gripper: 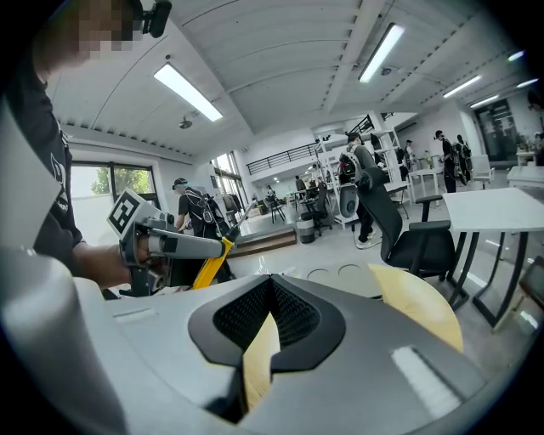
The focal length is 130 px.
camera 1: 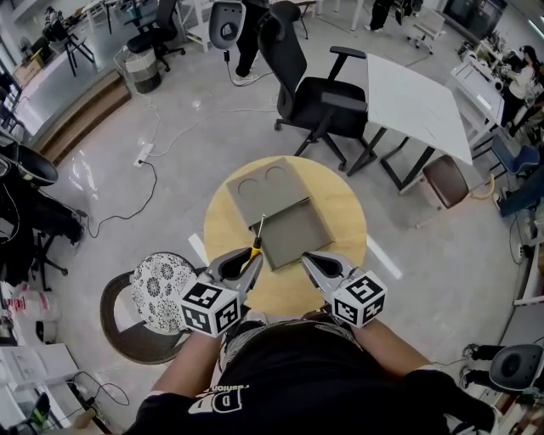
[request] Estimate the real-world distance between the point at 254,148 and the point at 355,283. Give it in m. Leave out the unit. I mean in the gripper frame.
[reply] 5.61
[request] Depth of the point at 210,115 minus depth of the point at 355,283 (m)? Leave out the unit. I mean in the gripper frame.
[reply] 1.22
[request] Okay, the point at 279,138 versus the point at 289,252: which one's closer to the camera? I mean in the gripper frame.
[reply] point at 289,252
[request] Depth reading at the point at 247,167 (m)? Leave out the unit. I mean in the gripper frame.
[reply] 5.20
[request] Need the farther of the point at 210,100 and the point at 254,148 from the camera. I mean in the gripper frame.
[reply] point at 254,148
